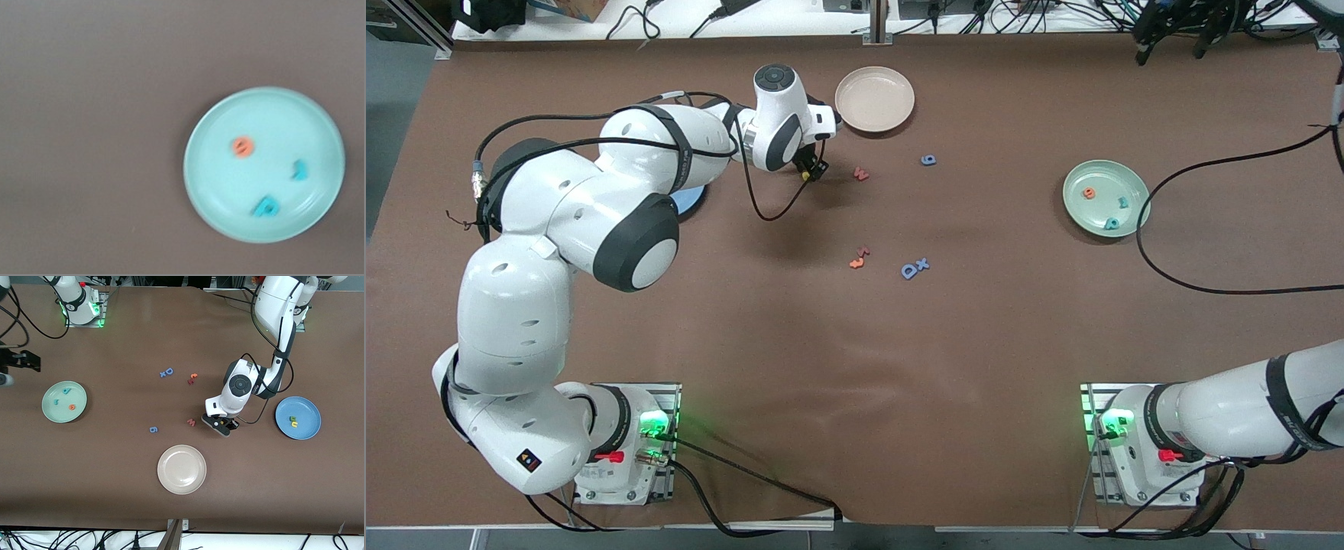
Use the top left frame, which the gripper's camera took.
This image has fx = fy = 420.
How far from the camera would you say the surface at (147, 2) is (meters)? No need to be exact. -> 0.51
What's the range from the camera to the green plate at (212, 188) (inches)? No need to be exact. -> 21
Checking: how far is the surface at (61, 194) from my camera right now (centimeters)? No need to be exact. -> 58
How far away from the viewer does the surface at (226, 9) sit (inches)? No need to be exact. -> 20
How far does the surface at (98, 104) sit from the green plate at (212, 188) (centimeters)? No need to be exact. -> 18
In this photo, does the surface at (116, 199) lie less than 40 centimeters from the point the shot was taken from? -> No
